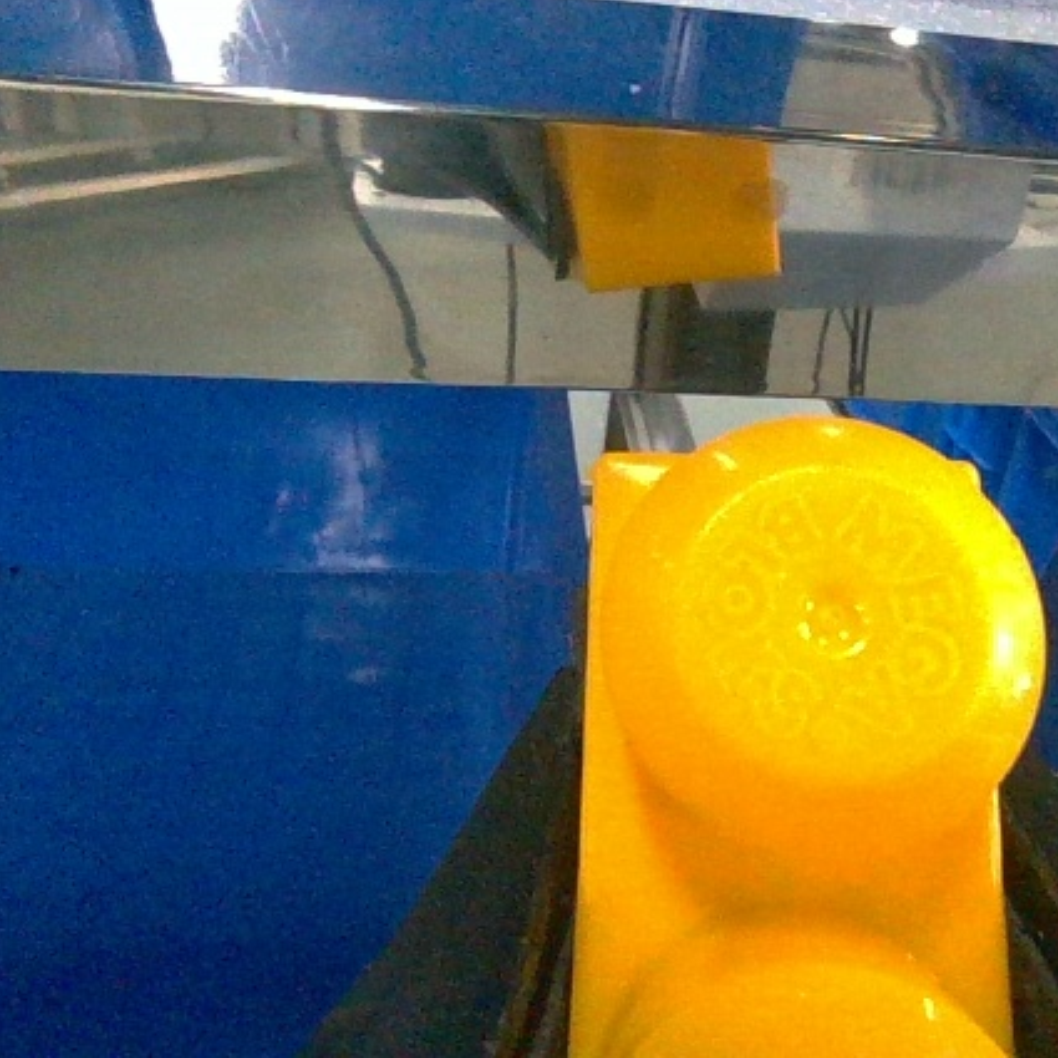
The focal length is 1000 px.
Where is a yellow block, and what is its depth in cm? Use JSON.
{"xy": [815, 685], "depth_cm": 6.4}
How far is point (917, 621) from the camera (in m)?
0.066
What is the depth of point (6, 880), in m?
0.438
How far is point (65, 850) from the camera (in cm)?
45.2
